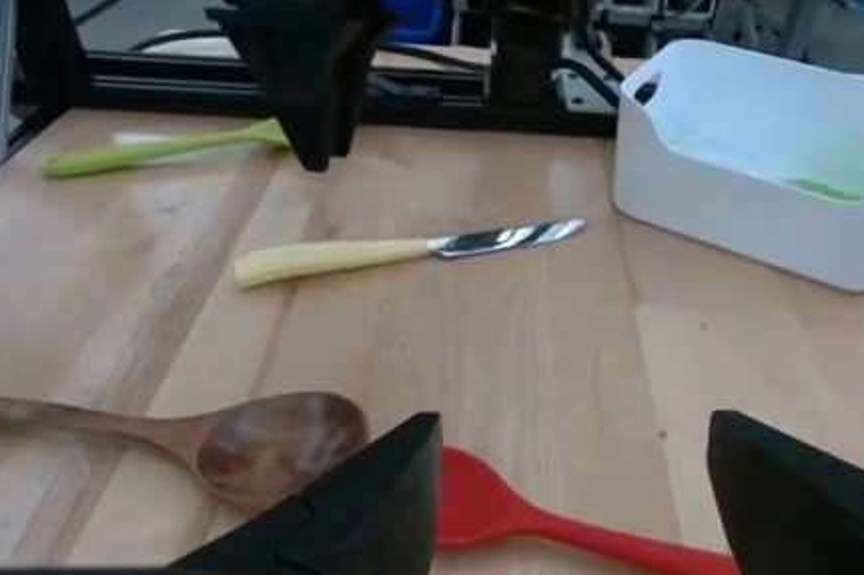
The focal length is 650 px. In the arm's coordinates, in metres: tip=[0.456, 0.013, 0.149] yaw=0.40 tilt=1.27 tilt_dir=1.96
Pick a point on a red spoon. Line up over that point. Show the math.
Red spoon: pixel (488, 513)
Where the gripper would land: below the image
Offset right in the image ~ -0.016 m
Offset up in the image ~ 0.078 m
Image right, in the arm's axes = (cos(yaw), sin(yaw)) = (cos(0.40), sin(0.40)) = (0.921, 0.389)
Image up, in the arm's axes = (-sin(yaw), cos(yaw)) = (-0.389, 0.921)
Move = offset right * image right + offset up * image up = -0.016 * (0.921, 0.389) + 0.078 * (-0.389, 0.921) = (-0.045, 0.066) m
Goal = tip + move = (0.456, 0.013) + (-0.045, 0.066) = (0.411, 0.079) m
Distance to move = sqrt((-0.045)**2 + 0.066**2) = 0.080 m
Already lined up (within 0.02 m)? 0.080 >= 0.02, so no
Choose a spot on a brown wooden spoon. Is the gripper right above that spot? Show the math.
Brown wooden spoon: pixel (259, 445)
Where the gripper would land: below the image
Offset right in the image ~ -0.110 m
Offset up in the image ~ 0.102 m
Image right, in the arm's axes = (cos(yaw), sin(yaw)) = (cos(0.40), sin(0.40)) = (0.921, 0.389)
Image up, in the arm's axes = (-sin(yaw), cos(yaw)) = (-0.389, 0.921)
Move = offset right * image right + offset up * image up = -0.110 * (0.921, 0.389) + 0.102 * (-0.389, 0.921) = (-0.141, 0.051) m
Goal = tip + move = (0.456, 0.013) + (-0.141, 0.051) = (0.315, 0.064) m
Distance to move = sqrt((-0.141)**2 + 0.051**2) = 0.150 m
Lined up (within 0.02 m)? 0.150 >= 0.02, so no
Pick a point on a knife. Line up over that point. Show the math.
Knife: pixel (309, 259)
Where the gripper would land: below the image
Offset right in the image ~ -0.122 m
Offset up in the image ~ 0.235 m
Image right, in the arm's axes = (cos(yaw), sin(yaw)) = (cos(0.40), sin(0.40)) = (0.921, 0.389)
Image up, in the arm's axes = (-sin(yaw), cos(yaw)) = (-0.389, 0.921)
Move = offset right * image right + offset up * image up = -0.122 * (0.921, 0.389) + 0.235 * (-0.389, 0.921) = (-0.204, 0.169) m
Goal = tip + move = (0.456, 0.013) + (-0.204, 0.169) = (0.252, 0.182) m
Distance to move = sqrt((-0.204)**2 + 0.169**2) = 0.265 m
Already lined up (within 0.02 m)? 0.265 >= 0.02, so no
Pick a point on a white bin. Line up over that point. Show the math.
White bin: pixel (754, 123)
Where the gripper would land: below the image
Offset right in the image ~ 0.170 m
Offset up in the image ~ 0.397 m
Image right, in the arm's axes = (cos(yaw), sin(yaw)) = (cos(0.40), sin(0.40)) = (0.921, 0.389)
Image up, in the arm's axes = (-sin(yaw), cos(yaw)) = (-0.389, 0.921)
Move = offset right * image right + offset up * image up = 0.170 * (0.921, 0.389) + 0.397 * (-0.389, 0.921) = (0.002, 0.432) m
Goal = tip + move = (0.456, 0.013) + (0.002, 0.432) = (0.458, 0.445) m
Distance to move = sqrt(0.002**2 + 0.432**2) = 0.432 m
Already lined up (within 0.02 m)? 0.432 >= 0.02, so no
